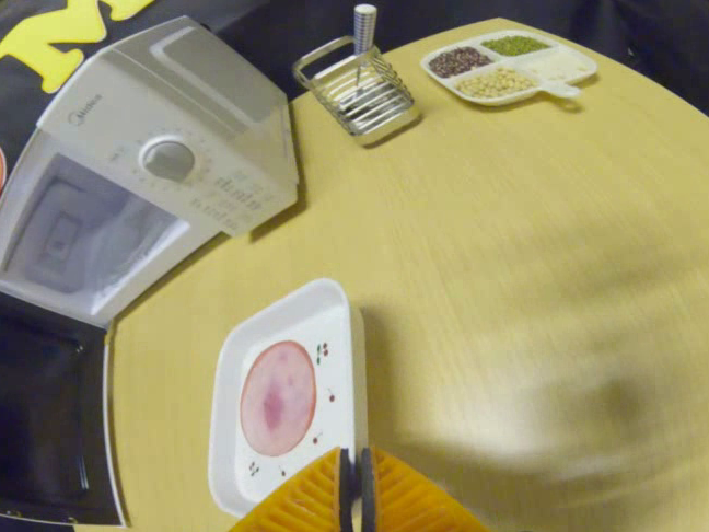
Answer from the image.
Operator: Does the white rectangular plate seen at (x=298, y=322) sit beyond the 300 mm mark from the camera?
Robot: no
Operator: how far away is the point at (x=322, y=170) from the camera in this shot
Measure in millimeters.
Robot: 350 mm or so.
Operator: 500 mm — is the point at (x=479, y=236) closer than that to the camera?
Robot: yes
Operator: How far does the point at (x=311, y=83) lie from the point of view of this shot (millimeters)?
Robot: Estimated at 336 mm.
